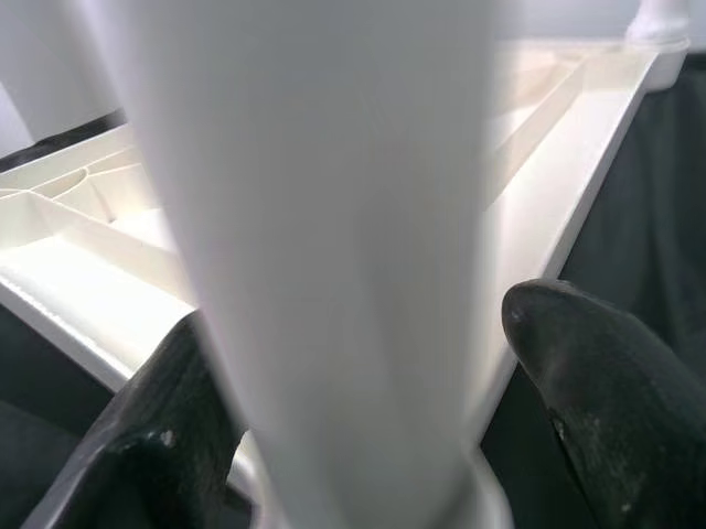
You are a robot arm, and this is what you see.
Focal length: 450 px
depth of the point at (338, 504)
Use millimetres. Answer in JSON.
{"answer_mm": 70}
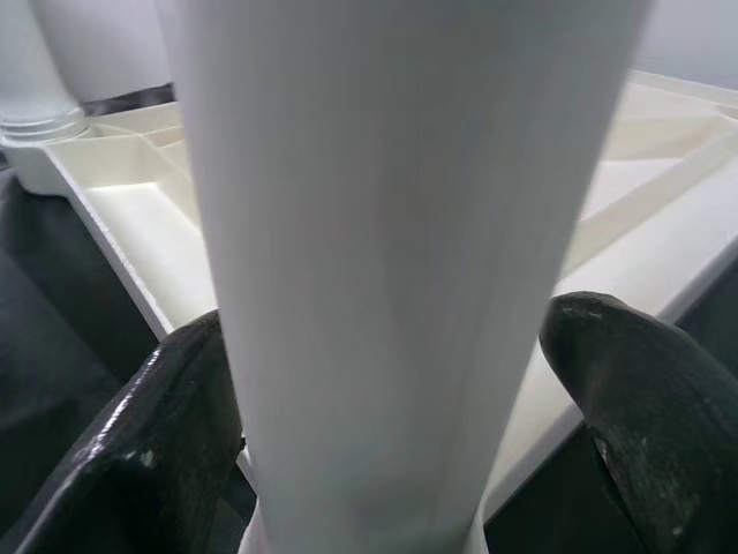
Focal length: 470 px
depth of the point at (588, 336)
Use millimetres. Answer in JSON.
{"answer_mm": 79}
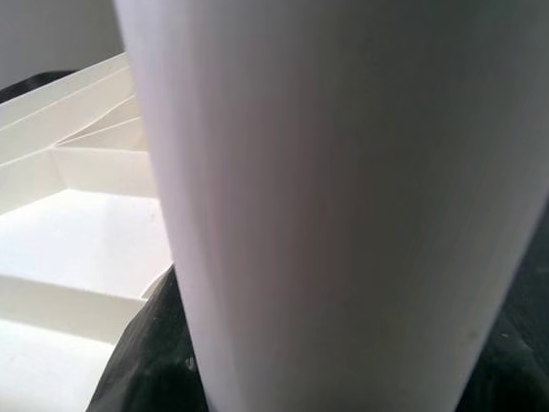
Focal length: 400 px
depth of the point at (466, 226)
Use millimetres. Answer in JSON.
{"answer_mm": 52}
